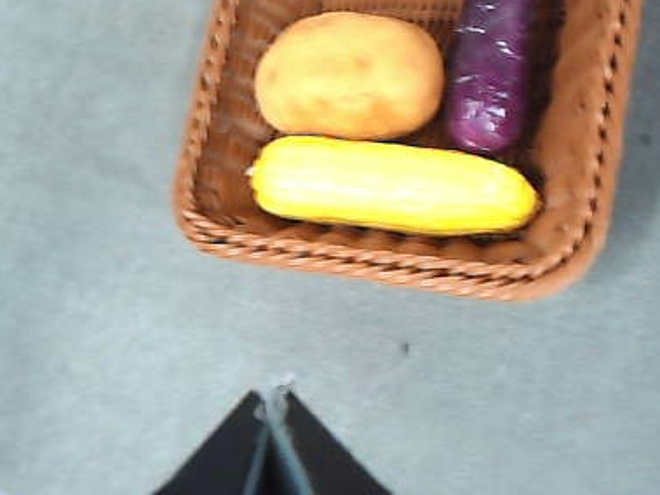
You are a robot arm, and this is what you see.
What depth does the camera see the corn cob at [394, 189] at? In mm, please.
352 mm
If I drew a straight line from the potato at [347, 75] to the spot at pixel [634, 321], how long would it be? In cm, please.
17.0 cm
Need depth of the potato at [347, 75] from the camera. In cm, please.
35.0 cm
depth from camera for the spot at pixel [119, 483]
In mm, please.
408 mm
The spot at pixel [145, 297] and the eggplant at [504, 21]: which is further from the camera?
the spot at pixel [145, 297]
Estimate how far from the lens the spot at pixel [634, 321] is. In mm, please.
363 mm
